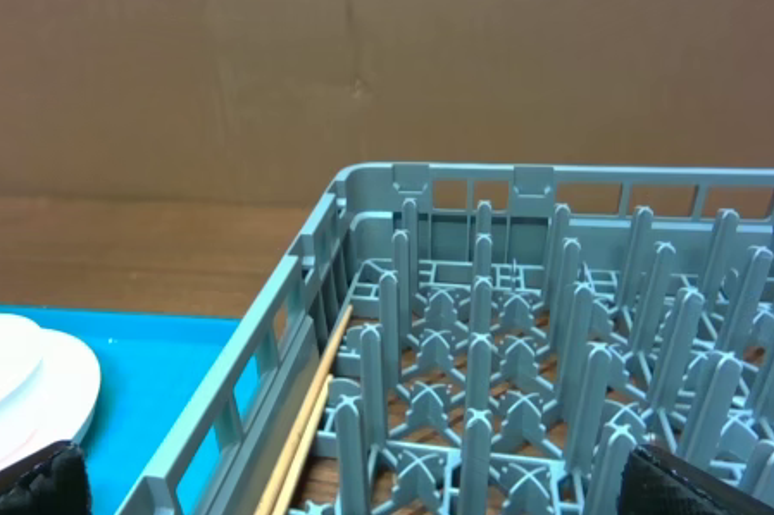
Prompt: How far should the hand move laterally to line up with the tray at (156, 350)?
Response: Left 149 mm

Prompt: How far should the hand move laterally to line up with the dish rack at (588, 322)?
Response: Right 125 mm

Prompt: What's the remaining forward stroke to the tray at (156, 350)?
Response: 282 mm

Prompt: What's the approach distance from the fingertips to the dish rack?
Response: 187 mm

